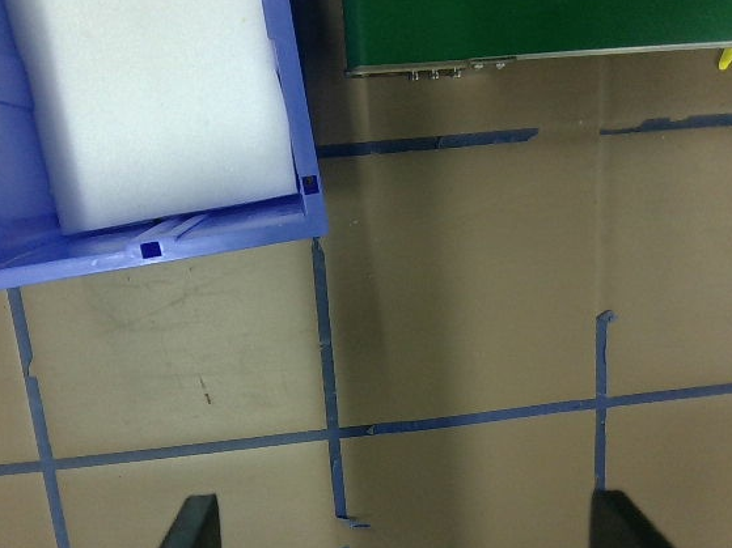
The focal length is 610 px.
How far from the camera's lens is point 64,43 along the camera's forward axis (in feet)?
1.353

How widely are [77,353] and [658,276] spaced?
0.491 m

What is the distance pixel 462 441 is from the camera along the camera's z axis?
0.537 meters

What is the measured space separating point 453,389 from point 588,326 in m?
0.128

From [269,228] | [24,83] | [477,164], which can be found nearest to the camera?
[269,228]

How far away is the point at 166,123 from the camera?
0.429 meters

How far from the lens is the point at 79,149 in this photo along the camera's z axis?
0.426 m

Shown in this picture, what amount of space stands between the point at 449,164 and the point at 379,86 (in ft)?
0.269

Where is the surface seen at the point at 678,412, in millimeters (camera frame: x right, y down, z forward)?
(283, 126, 551)

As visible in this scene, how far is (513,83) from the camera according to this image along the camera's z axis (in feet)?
1.578

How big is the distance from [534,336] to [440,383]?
91mm

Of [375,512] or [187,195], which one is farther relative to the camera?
[375,512]

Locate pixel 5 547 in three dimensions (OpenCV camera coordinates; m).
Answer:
(-0.315, 0.240, 0.517)

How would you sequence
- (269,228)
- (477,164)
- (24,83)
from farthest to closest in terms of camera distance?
(477,164), (24,83), (269,228)

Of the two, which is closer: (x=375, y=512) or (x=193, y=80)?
(x=193, y=80)

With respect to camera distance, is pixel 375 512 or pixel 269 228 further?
pixel 375 512

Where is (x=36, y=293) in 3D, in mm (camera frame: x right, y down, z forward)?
(-263, 16, 478)

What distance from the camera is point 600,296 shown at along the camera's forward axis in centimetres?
52.2

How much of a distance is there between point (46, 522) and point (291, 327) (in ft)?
0.907

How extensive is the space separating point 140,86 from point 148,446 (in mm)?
294

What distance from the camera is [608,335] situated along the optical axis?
53.0 centimetres

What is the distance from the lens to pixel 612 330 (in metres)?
0.529

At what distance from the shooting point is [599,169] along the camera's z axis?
501 mm
